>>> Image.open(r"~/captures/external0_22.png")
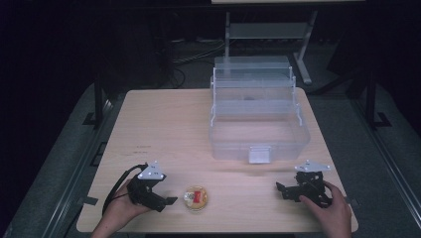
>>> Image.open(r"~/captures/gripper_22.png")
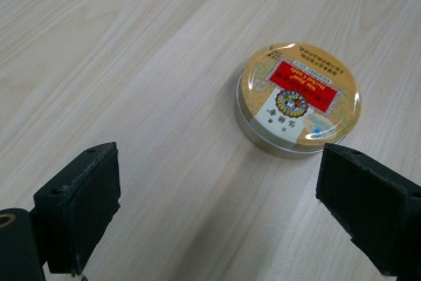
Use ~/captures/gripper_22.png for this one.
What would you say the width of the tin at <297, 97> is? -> Around 7.1 centimetres.
